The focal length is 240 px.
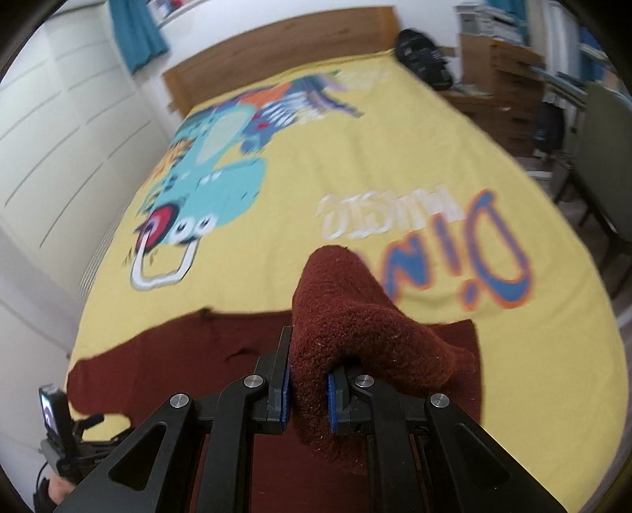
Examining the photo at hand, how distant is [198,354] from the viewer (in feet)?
1.132

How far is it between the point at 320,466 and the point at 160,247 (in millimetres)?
607

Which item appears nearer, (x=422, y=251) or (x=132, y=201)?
(x=422, y=251)

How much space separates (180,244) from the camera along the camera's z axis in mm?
535

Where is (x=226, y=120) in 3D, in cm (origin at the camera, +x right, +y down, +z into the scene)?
(-42.0, -74.8, 99.8)

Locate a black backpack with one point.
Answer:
[424, 59]

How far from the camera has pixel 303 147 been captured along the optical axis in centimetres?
65.1

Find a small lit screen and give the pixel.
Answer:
(49, 410)

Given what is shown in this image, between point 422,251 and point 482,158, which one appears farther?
point 482,158

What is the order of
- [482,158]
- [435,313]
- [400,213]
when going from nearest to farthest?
[435,313], [400,213], [482,158]

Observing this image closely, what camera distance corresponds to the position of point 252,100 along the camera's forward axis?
3.378 feet

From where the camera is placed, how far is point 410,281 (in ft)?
1.085

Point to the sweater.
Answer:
(347,323)

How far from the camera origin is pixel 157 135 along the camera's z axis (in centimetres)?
140.4

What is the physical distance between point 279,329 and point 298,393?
0.260m

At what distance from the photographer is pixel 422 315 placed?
300 millimetres

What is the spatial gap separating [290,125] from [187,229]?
0.543 meters

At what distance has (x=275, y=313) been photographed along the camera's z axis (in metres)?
0.354

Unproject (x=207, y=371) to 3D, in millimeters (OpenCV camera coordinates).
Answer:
(-158, 154, 327)

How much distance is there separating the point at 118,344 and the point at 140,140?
5.156 ft

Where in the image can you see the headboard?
(276, 51)
